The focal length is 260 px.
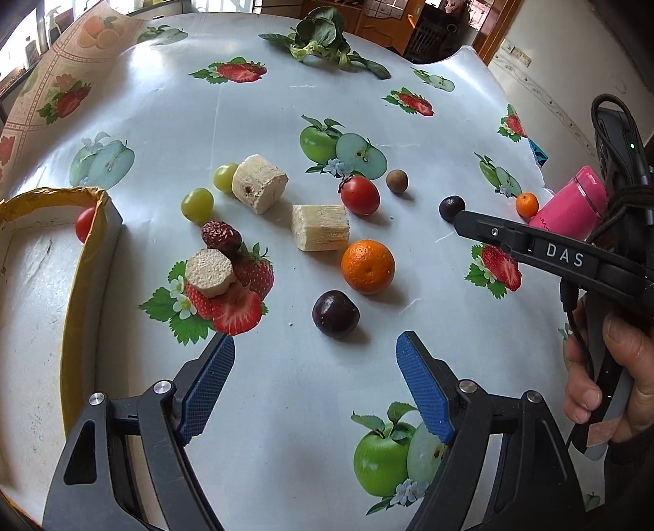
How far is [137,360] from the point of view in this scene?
12.1cm

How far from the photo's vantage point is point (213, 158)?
194 mm

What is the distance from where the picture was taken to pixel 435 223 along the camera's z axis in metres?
0.224

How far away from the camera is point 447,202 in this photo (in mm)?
219

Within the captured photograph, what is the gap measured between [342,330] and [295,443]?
7.6 cm

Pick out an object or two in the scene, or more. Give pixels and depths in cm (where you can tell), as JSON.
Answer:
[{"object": "dark plum", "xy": [335, 313], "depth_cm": 14.7}, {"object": "small brown fruit", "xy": [397, 180], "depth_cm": 21.9}, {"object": "shallow box", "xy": [42, 285]}, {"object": "red date", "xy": [221, 236], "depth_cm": 15.4}, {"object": "round cut slice", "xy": [211, 271], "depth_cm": 14.5}, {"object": "red tomato", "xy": [360, 195], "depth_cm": 19.3}]

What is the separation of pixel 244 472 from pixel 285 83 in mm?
369

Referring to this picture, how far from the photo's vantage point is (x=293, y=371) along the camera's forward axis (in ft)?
0.471

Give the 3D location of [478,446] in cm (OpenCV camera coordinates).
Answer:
(4.2, 4.9, 4.7)

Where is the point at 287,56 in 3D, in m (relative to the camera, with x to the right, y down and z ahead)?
(-0.052, -0.299, 0.270)

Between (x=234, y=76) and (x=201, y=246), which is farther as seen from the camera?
(x=234, y=76)

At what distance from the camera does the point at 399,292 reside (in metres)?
0.183

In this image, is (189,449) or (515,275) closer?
(189,449)

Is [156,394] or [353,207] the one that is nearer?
[156,394]

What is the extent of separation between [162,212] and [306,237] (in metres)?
0.119

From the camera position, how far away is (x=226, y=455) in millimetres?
110

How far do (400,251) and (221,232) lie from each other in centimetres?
13.6

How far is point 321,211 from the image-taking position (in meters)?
0.166
